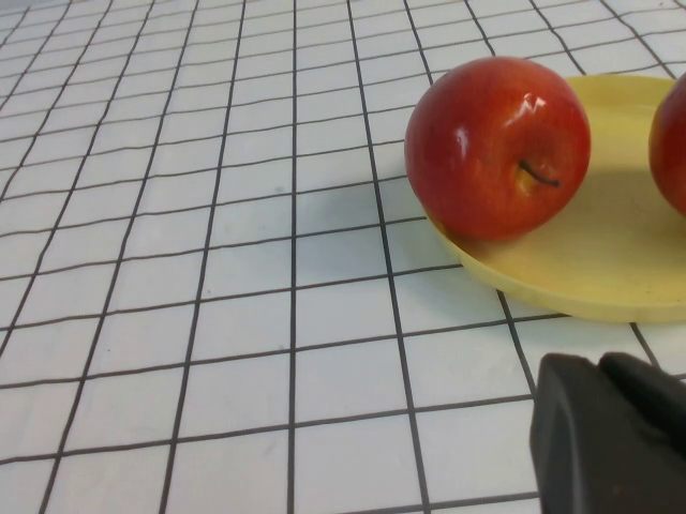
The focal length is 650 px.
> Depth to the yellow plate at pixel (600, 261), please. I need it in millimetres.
approx. 300 mm
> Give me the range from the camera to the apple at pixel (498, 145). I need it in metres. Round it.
approx. 0.27 m
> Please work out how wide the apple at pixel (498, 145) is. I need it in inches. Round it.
approx. 3 in
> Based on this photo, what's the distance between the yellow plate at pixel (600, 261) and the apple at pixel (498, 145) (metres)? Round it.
approx. 0.08 m
